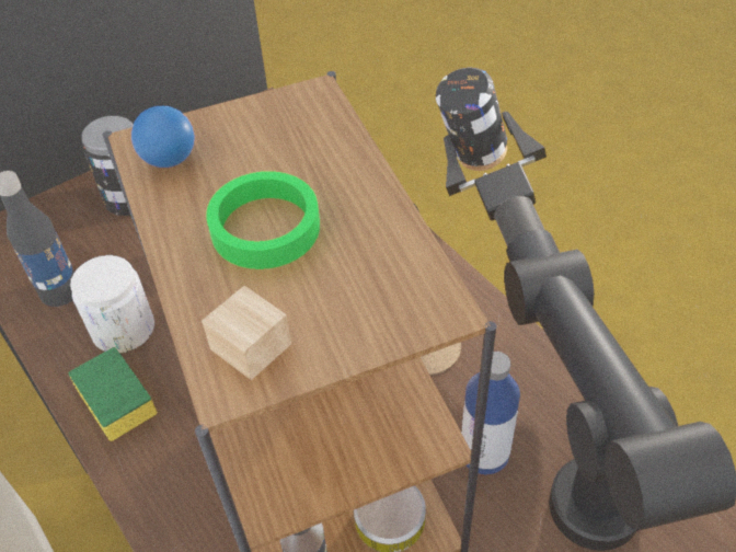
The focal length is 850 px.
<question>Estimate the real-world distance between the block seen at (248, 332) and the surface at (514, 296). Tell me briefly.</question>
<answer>approx 53.7cm</answer>
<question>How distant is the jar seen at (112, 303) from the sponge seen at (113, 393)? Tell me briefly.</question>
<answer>Close to 11.8cm.</answer>
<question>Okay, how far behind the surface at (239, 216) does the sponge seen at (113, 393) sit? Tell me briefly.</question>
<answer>35.9cm behind.</answer>
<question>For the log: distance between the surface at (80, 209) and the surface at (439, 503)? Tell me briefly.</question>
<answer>I'd say 77.6cm.</answer>
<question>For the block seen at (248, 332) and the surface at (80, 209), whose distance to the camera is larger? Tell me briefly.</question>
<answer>That would be the surface at (80, 209).</answer>
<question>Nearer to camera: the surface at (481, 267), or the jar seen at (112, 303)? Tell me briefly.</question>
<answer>It's the jar seen at (112, 303).</answer>
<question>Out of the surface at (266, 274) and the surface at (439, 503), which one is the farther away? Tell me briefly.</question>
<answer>The surface at (439, 503) is further.</answer>
